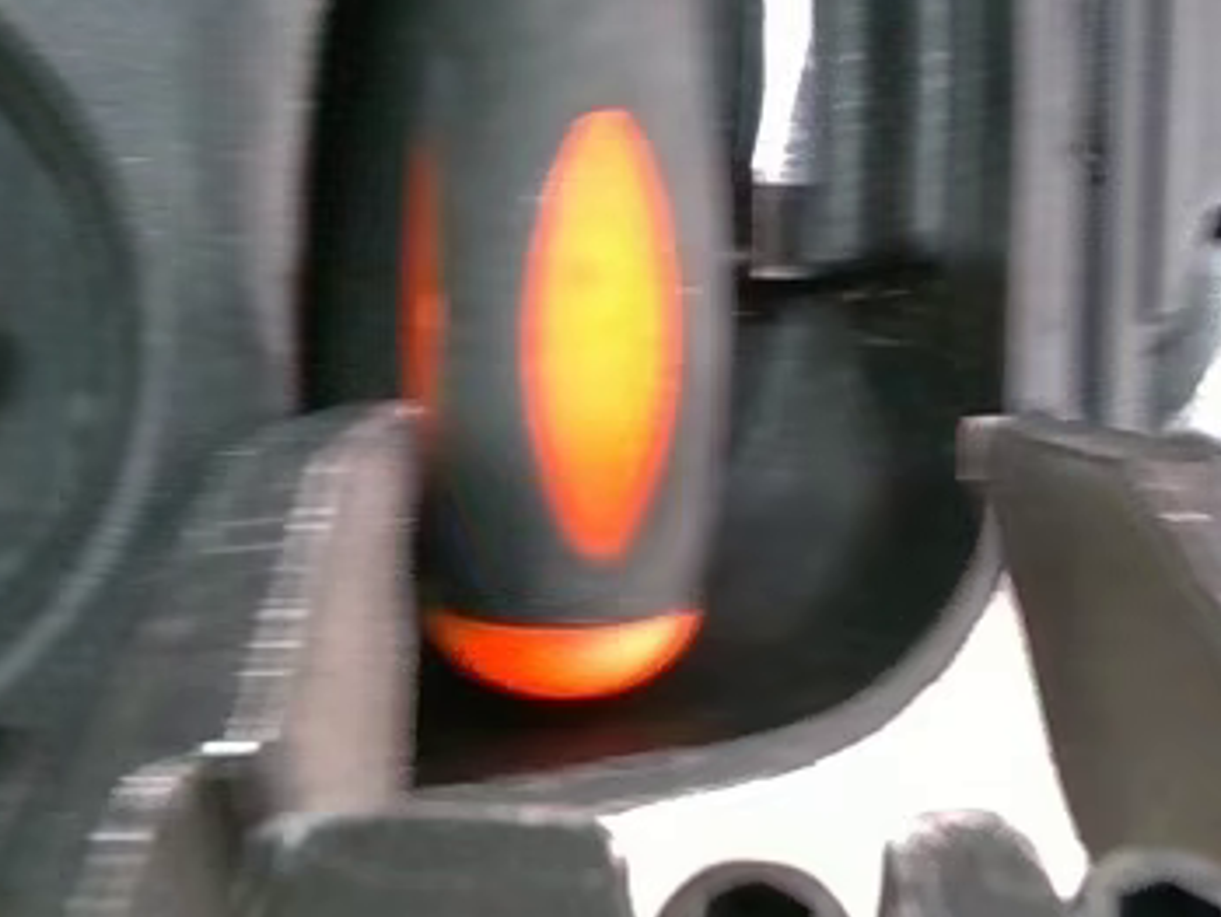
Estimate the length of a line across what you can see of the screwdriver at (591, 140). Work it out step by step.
Physical size ≈ 2.6 cm
Endpoints: (414, 140), (718, 140)
Size in the image = 718 - 414 = 304 px
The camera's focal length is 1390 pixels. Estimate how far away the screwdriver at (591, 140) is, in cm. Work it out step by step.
Depth = focal length · physical size / size in the image = 1390 · 2.6 / 304 = 11.9 cm
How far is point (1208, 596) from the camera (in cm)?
7.4
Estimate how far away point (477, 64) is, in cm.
11.3
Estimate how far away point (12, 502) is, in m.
0.101
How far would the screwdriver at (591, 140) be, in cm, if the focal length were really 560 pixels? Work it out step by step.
Depth = focal length · physical size / size in the image = 560 · 2.6 / 304 = 4.8 cm
